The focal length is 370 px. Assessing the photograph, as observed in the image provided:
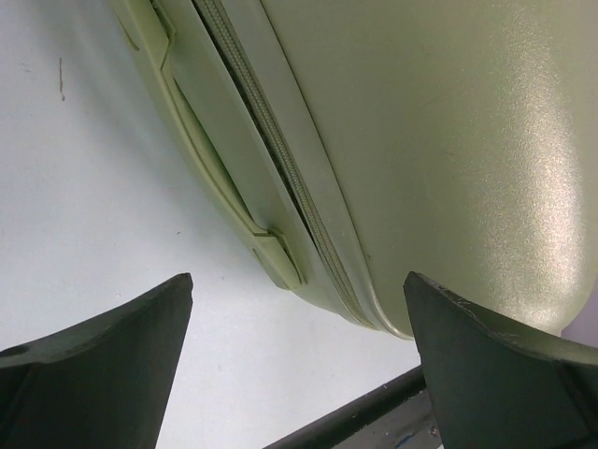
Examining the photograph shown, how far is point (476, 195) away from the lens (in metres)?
0.163

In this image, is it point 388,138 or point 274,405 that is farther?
point 274,405

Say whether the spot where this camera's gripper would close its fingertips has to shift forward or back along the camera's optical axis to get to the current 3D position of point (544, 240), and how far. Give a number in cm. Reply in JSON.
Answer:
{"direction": "forward", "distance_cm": 2.9}

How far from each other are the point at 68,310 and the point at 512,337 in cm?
24.8

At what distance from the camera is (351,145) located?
0.155 metres

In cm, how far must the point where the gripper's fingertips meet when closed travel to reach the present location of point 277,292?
20.0

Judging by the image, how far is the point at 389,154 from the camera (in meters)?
0.156

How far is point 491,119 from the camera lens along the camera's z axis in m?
0.154

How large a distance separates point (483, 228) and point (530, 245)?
2.9 centimetres

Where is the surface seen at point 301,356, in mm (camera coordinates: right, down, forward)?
(-2, 130, 374)

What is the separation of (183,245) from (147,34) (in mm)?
158

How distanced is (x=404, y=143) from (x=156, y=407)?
0.134 m

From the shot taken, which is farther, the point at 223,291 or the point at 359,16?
the point at 223,291

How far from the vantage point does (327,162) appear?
0.527ft

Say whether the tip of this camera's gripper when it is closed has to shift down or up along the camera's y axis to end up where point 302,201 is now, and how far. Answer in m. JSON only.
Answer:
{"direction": "up", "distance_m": 0.032}

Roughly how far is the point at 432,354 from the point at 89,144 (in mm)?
231

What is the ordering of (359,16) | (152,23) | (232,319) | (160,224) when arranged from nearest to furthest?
(359,16), (152,23), (160,224), (232,319)

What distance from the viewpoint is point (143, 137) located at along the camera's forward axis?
250mm

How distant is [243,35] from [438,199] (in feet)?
0.354

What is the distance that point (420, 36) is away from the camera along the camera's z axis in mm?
139

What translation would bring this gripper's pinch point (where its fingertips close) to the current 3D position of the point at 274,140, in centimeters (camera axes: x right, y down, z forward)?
(-1.2, -5.9, 1.9)

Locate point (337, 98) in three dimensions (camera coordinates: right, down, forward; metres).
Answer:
(0.014, -0.054, 0.147)

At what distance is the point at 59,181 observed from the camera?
220mm

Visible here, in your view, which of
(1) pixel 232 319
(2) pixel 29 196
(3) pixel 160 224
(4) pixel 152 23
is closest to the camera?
(4) pixel 152 23

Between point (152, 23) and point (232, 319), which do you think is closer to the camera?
point (152, 23)

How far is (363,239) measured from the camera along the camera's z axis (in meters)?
0.176

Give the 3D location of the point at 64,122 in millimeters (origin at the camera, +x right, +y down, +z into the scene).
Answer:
(-147, -67, 219)
